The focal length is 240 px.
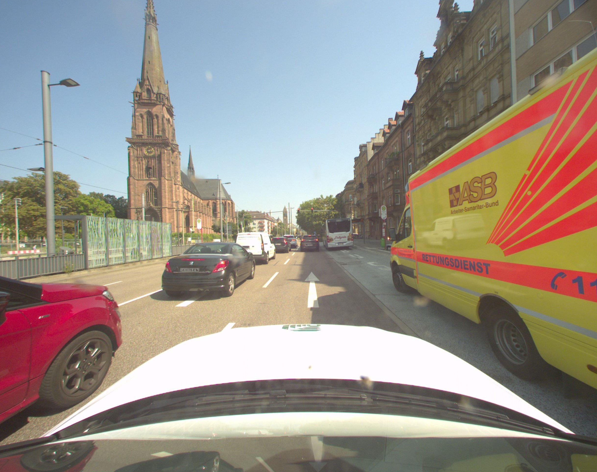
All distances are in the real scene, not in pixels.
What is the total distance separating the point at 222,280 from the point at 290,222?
2194 inches

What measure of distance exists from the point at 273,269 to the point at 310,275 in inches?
90.1

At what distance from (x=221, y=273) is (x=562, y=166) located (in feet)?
19.2

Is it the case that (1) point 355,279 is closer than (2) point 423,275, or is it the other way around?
(2) point 423,275

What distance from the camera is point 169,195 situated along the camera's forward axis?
75172 mm

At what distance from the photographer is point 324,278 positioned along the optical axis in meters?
8.59

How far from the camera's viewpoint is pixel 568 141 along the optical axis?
67.7 inches

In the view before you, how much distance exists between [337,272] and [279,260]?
6.37 m

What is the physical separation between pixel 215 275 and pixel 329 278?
4.17 metres

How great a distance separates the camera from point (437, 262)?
3.77m

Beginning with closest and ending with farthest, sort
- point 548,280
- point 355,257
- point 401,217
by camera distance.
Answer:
point 548,280, point 401,217, point 355,257

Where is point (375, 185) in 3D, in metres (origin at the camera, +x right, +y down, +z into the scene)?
(14.74, -9.54, 45.13)

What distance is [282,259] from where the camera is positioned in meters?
15.6

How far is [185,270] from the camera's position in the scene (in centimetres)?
590

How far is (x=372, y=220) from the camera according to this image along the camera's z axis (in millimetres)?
46564

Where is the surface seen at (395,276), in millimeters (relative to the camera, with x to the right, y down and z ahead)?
(2564, 1066, 6235)

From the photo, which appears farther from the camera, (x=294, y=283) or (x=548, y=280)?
(x=294, y=283)

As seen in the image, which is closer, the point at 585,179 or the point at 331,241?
the point at 585,179

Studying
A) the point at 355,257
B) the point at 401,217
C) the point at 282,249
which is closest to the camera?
the point at 401,217

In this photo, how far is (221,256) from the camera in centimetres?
598

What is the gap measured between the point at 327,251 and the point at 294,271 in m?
12.6

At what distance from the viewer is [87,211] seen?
58.3 meters

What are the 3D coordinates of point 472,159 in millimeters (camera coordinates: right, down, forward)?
(2077, -896, 2815)
